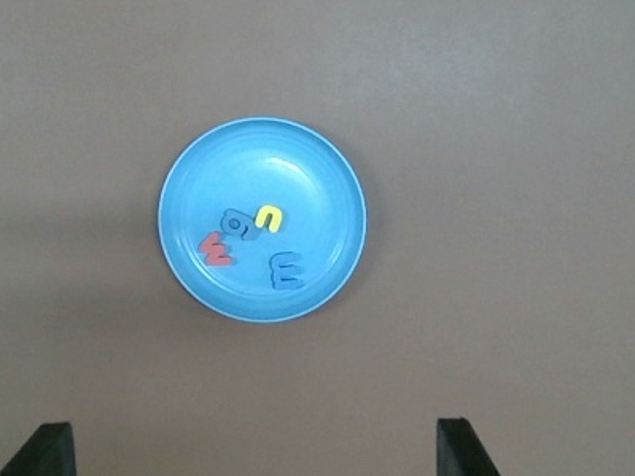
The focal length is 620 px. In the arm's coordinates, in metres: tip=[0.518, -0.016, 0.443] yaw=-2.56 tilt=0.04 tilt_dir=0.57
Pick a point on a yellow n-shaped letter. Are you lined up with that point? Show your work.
Yellow n-shaped letter: at (271, 214)
Where the gripper would land: (300, 213)
Offset right in the picture ≈ -0.028 m
Offset up in the picture ≈ 0.001 m
Picture right, in the arm's axes = (cos(yaw), sin(yaw)) = (cos(-2.56), sin(-2.56)) = (-0.836, -0.549)
Picture up, in the arm's axes = (-sin(yaw), cos(yaw)) = (0.549, -0.836)
Move = offset right × picture right + offset up × picture up = -0.028 × (-0.836, -0.549) + 0.001 × (0.549, -0.836) = (0.024, 0.015) m
Target = tip + move = (0.518, -0.016) + (0.024, 0.015) = (0.542, -0.001) m
Distance to move = √(0.024² + 0.015²) = 0.028 m
Lined up (within 0.02 m)? 0.028 ≥ 0.02, so no
